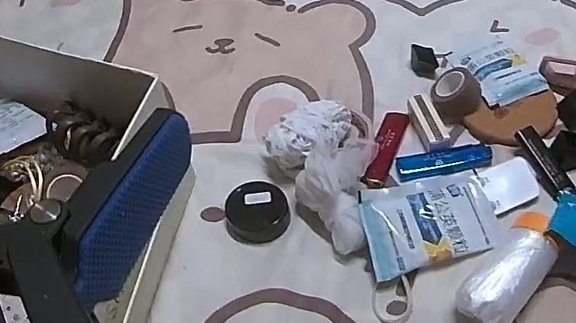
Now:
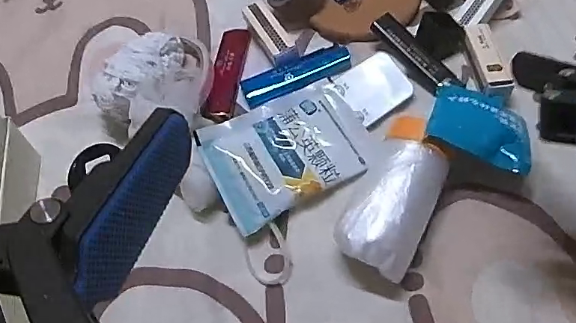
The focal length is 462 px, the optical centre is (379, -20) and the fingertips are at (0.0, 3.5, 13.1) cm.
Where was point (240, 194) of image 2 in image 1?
[384, 248]
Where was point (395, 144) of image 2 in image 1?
[520, 232]
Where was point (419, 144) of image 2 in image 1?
[541, 235]
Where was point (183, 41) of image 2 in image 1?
[352, 113]
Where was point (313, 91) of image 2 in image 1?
[459, 178]
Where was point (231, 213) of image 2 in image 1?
[372, 261]
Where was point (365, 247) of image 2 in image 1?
[482, 305]
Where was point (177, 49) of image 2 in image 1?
[346, 119]
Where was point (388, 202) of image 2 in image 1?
[508, 274]
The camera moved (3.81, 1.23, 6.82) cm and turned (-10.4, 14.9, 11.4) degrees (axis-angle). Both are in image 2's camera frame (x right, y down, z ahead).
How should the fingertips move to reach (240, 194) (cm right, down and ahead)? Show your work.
Match in image 1: (384, 248)
Lens distortion: too large to triangulate
Depth ≈ 23.3 cm
Right of the camera ≈ -7.9 cm
Down from the camera ≈ 12.1 cm
From the fingertips = (right, down, depth) − fingertips = (-7.9, 12.1, 23.3) − (0.0, 3.5, 13.1) = (-7.9, 8.6, 10.2) cm
Would closing now pinch that exact spot? no
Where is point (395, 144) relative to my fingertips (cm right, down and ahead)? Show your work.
Match in image 1: (520, 232)
Lens distortion: too large to triangulate
Depth ≈ 24.4 cm
Right of the camera ≈ 0.8 cm
Down from the camera ≈ 9.1 cm
From the fingertips = (right, down, depth) − fingertips = (0.8, 9.1, 24.4) − (0.0, 3.5, 13.1) = (0.8, 5.6, 11.3) cm
Would closing now pinch that exact spot? no
